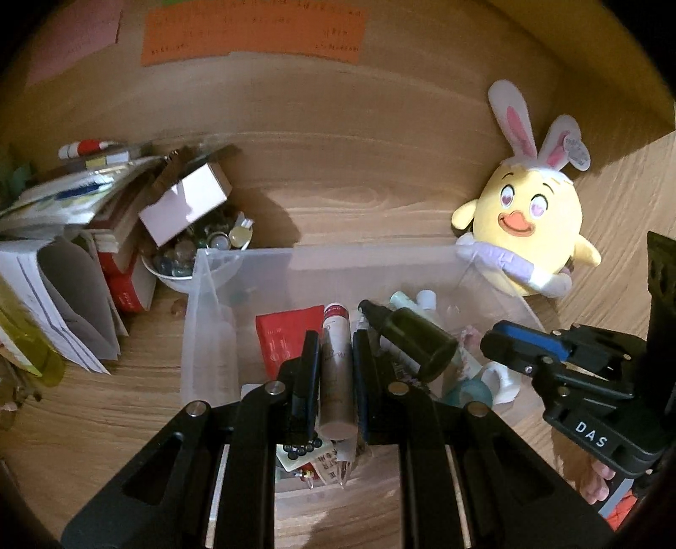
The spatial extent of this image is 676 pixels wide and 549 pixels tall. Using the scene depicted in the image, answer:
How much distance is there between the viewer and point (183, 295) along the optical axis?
0.219 meters

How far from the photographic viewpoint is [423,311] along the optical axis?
229 mm

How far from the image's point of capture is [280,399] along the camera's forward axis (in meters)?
0.075

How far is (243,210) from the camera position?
0.266m

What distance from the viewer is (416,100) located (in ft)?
0.739

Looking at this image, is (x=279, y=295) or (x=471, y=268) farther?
(x=471, y=268)

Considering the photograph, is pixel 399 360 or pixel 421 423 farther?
pixel 399 360

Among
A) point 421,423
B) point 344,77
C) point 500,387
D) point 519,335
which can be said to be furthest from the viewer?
point 344,77

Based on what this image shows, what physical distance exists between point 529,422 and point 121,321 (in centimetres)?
39.5

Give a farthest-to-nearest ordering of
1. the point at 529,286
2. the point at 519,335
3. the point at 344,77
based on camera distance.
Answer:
the point at 529,286 > the point at 344,77 > the point at 519,335

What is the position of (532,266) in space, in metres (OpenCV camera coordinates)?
(0.210, -0.007, 0.222)

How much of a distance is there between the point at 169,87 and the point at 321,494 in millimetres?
347

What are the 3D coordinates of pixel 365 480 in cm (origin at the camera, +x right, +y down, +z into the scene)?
(1.9, 14.2, 13.6)

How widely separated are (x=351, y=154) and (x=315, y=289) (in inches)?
5.95

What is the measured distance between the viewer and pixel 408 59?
189 mm

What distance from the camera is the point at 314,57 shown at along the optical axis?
6.88 inches

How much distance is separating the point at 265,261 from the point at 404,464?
15.4 cm

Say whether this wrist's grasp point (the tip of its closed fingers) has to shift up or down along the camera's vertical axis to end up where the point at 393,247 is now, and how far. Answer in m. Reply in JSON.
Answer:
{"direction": "up", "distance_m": 0.055}

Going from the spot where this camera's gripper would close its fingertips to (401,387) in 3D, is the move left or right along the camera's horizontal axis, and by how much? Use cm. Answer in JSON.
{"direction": "right", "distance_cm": 2.0}

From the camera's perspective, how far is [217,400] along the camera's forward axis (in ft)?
0.436

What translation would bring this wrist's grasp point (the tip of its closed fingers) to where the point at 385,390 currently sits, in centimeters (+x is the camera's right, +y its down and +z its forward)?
(1.5, 0.2, -5.5)

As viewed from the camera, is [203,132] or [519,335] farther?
[203,132]

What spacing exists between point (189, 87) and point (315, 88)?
0.119m

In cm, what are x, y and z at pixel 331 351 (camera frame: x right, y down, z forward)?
(-0.3, 3.5, 11.3)

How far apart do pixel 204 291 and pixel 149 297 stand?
0.098 m

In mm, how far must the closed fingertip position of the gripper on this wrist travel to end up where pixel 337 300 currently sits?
99

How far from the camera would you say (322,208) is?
11.59 inches
